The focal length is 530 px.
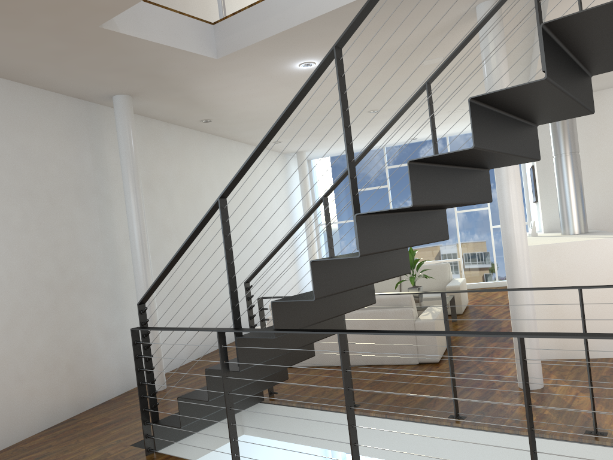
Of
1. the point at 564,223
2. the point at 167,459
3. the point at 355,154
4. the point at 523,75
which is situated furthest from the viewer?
the point at 355,154

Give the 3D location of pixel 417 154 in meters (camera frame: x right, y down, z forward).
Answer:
(1.78, -1.44, 8.51)

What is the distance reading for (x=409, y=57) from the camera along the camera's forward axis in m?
4.18

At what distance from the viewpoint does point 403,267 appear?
2893 mm

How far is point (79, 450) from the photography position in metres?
3.13

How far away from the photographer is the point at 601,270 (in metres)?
3.74

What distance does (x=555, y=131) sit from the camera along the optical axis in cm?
474

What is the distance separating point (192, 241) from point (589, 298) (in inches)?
111

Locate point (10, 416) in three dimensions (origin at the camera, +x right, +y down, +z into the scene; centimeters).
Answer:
(-189, 110, 339)

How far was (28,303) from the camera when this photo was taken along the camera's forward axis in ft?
11.8

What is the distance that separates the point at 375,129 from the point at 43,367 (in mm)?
4927

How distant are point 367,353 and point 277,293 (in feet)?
10.5

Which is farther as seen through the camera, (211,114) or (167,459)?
(211,114)

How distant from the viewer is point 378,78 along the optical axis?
183 inches

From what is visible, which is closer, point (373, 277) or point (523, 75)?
point (373, 277)

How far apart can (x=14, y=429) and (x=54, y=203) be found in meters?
1.57

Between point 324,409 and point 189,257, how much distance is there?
8.57 ft

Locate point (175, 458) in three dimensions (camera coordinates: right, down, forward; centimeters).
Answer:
(-70, 115, 284)

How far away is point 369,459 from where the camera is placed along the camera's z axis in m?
8.83

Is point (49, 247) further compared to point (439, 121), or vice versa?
point (439, 121)

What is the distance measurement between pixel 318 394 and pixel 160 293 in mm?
2003

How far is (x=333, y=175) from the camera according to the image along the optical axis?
9024 millimetres

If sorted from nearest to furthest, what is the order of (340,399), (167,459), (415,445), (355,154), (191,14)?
1. (167,459)
2. (415,445)
3. (340,399)
4. (191,14)
5. (355,154)
